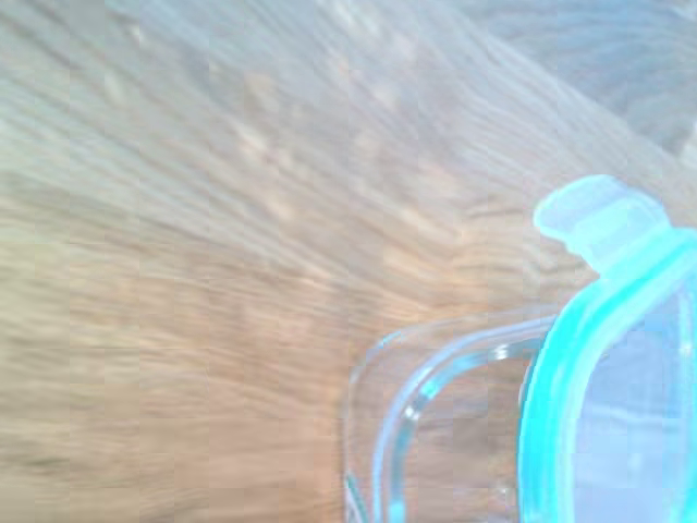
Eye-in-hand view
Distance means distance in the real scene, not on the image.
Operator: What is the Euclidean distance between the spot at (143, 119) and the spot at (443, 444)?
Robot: approx. 16.3 cm
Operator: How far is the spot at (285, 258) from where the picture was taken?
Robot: approx. 20.9 cm
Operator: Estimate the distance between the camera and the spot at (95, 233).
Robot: approx. 18.0 cm
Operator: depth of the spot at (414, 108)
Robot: approx. 22.0 cm
